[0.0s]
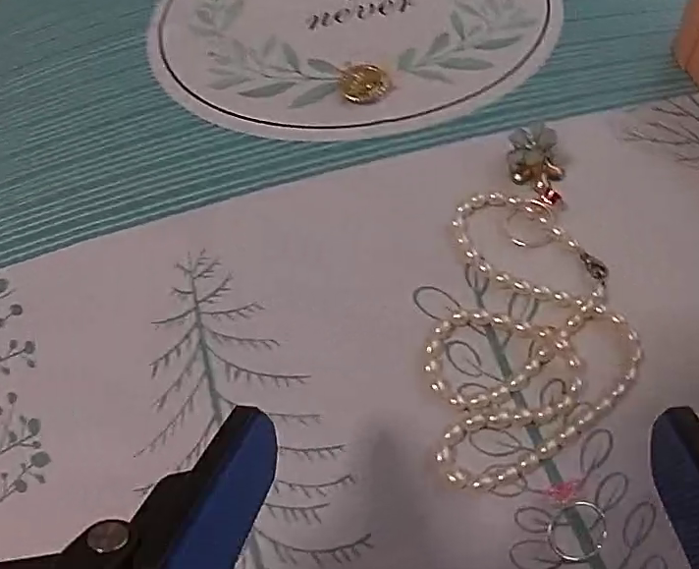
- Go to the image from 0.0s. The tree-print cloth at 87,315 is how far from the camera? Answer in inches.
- 7.5 in.
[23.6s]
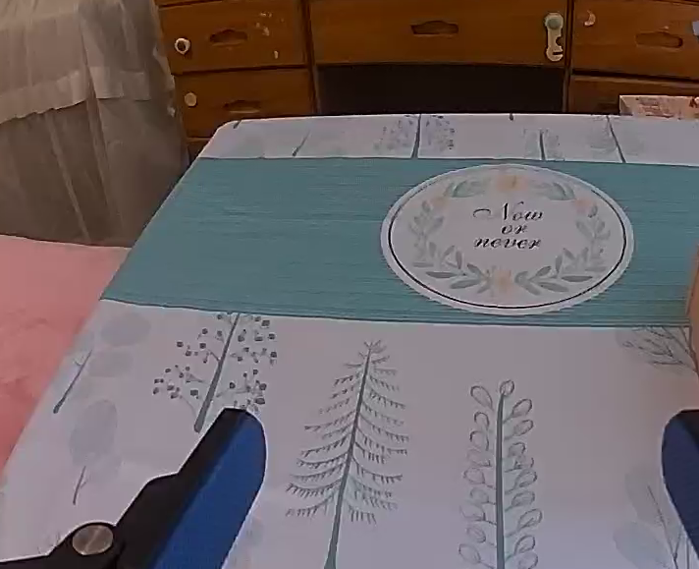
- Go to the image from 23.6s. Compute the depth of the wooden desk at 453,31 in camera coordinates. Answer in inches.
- 39.5 in.
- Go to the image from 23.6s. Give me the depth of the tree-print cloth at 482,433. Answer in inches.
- 12.8 in.
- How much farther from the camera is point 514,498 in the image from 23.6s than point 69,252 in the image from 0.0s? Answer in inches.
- 3.4 in.
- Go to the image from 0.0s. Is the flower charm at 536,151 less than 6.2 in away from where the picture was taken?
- No.
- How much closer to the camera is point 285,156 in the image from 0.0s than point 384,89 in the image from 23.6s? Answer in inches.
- 35.5 in.
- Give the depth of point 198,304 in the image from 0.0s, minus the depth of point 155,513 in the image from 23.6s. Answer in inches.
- 3.9 in.
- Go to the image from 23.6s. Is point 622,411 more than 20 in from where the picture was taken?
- No.
